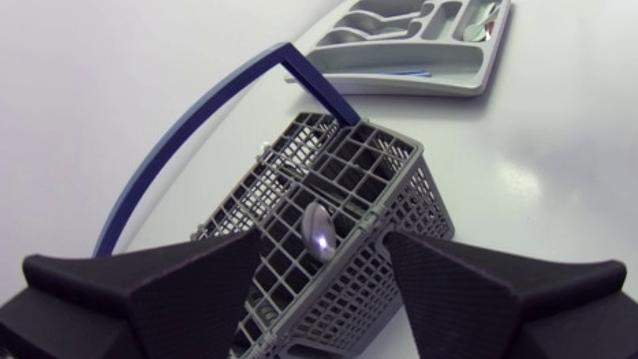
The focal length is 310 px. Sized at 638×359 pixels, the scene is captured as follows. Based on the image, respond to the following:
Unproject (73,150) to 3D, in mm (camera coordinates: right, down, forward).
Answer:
(-566, -53, 546)

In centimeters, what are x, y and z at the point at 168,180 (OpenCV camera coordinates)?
(-37.6, 0.8, 71.4)

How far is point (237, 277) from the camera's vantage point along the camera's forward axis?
8.5 cm

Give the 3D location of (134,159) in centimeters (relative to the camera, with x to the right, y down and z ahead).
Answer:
(-44.4, -4.2, 65.1)

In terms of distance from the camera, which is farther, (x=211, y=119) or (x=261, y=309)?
(x=211, y=119)

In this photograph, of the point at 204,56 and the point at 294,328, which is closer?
the point at 294,328

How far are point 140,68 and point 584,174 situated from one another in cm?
81.7

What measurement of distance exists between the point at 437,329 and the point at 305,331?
0.468ft

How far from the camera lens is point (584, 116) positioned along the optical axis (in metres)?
0.232

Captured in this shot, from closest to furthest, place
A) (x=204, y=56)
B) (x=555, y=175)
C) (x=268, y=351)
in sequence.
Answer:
(x=268, y=351) < (x=555, y=175) < (x=204, y=56)

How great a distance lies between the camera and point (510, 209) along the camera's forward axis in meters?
0.241

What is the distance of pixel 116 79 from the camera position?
1.897 feet

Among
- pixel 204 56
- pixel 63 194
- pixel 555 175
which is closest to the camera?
pixel 555 175

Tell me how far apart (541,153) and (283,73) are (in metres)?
0.613

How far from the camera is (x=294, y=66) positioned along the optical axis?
194mm

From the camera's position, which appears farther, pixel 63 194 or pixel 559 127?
pixel 63 194

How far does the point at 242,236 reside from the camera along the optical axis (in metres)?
0.088

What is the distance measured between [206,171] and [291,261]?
494 mm

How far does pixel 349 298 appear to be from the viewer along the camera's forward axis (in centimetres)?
20.2

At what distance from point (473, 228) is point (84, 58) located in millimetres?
785

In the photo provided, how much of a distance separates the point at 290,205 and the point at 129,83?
0.615 m

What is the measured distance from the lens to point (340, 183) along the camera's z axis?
0.692ft

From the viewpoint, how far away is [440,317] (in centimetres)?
6.9
